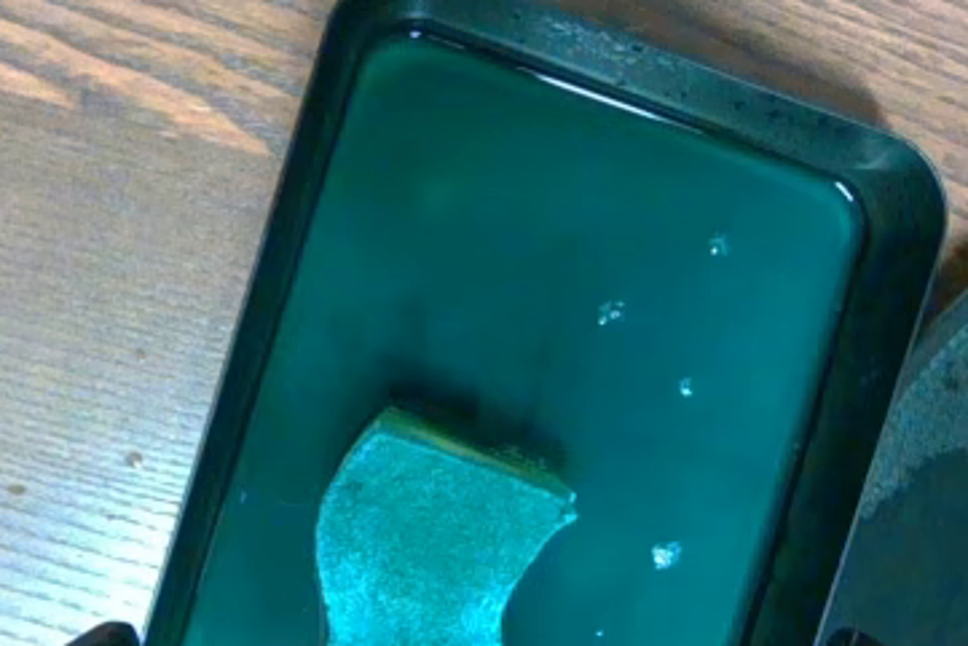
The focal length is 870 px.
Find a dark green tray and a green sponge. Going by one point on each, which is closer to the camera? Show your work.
Dark green tray: pixel (596, 253), depth ≈ 28.3 cm
Green sponge: pixel (441, 513), depth ≈ 25.3 cm
Comparison: 25.3 < 28.3
Answer: green sponge
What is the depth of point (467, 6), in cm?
25.9
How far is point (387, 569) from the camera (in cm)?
25.2
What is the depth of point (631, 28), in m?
0.285
